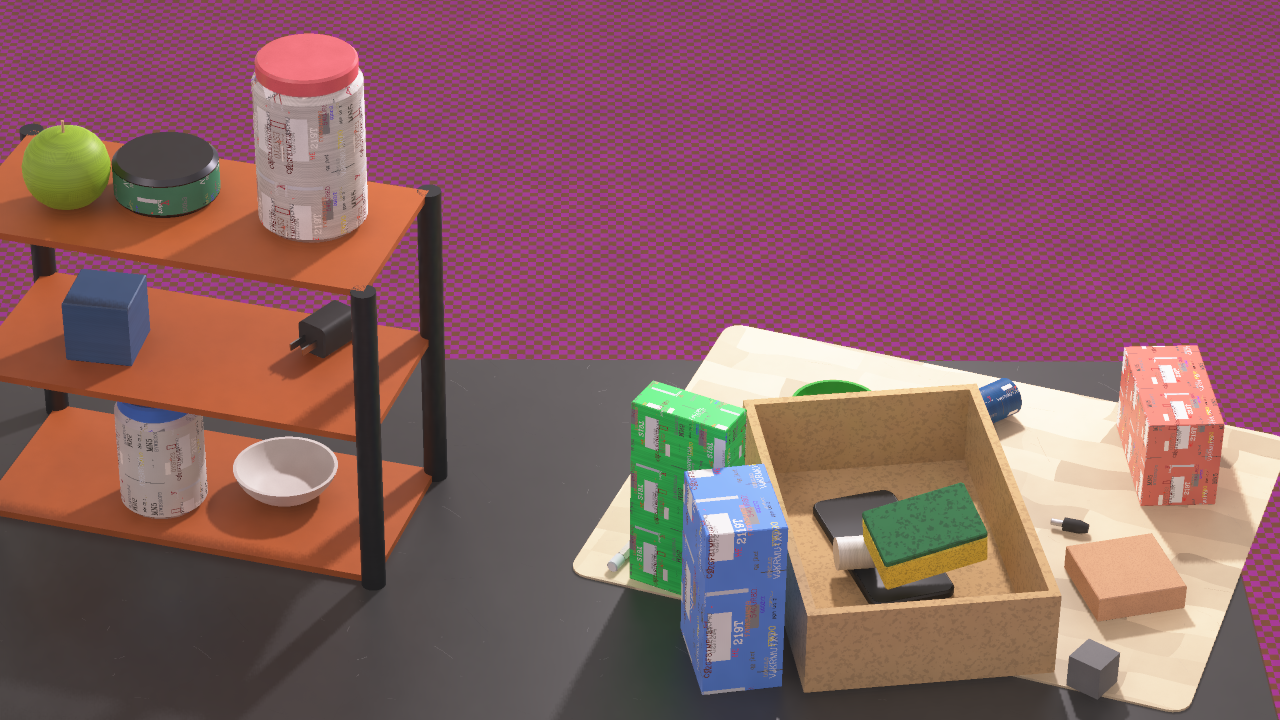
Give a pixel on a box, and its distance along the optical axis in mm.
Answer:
(1125, 577), 2885 mm

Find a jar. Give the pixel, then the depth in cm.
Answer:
(160, 460), 293.0 cm

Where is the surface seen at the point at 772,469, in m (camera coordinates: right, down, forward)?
(0.108, 0.089, 2.915)

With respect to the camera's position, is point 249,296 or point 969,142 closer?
point 249,296

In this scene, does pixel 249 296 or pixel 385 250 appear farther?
pixel 249 296

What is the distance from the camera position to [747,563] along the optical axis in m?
2.728

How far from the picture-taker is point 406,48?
213.38 inches

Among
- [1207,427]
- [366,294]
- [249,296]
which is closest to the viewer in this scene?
[366,294]

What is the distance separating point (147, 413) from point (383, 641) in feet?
0.897

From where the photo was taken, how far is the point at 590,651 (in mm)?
2836

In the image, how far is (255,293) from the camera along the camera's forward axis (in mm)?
4833

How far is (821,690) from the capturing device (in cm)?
279.4

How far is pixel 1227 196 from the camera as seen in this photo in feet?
16.660

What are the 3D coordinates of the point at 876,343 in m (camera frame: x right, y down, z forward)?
(0.313, -0.022, 4.747)

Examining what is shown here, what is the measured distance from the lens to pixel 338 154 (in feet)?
9.098

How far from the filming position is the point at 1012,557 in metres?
2.900

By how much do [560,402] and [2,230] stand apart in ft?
1.800

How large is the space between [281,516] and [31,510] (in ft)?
0.682

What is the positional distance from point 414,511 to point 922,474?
16.97 inches
